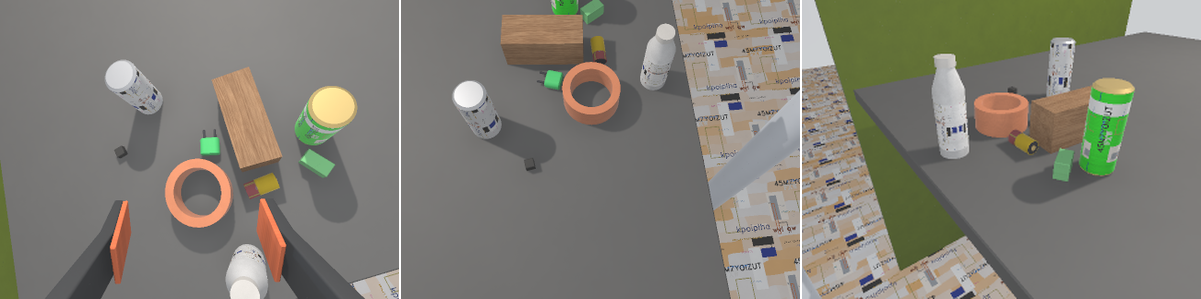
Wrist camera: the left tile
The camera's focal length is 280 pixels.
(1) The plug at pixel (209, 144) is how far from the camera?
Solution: It's 47.7cm away.
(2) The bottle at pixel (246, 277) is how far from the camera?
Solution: It's 31.8cm away.
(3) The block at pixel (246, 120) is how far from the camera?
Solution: It's 41.8cm away.
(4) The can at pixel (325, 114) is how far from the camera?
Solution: It's 34.0cm away.
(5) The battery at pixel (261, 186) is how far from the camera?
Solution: It's 44.7cm away.
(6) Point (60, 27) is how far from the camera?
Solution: It's 60.4cm away.
